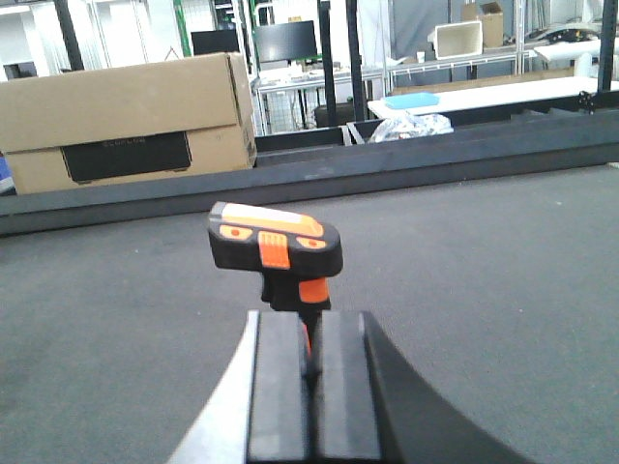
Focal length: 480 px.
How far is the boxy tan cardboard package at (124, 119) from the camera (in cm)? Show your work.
True span ≈ 22.0 cm
Endpoints: (118, 68), (133, 181)
Span in pixels = √((133 - 118)² + (181 - 68)²) = 114 px
Distance = focal length × true span / span in pixels = 480 × 22.0 / 114 = 92.6 cm
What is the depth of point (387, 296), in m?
0.578
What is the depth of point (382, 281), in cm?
61.2
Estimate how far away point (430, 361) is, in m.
0.456
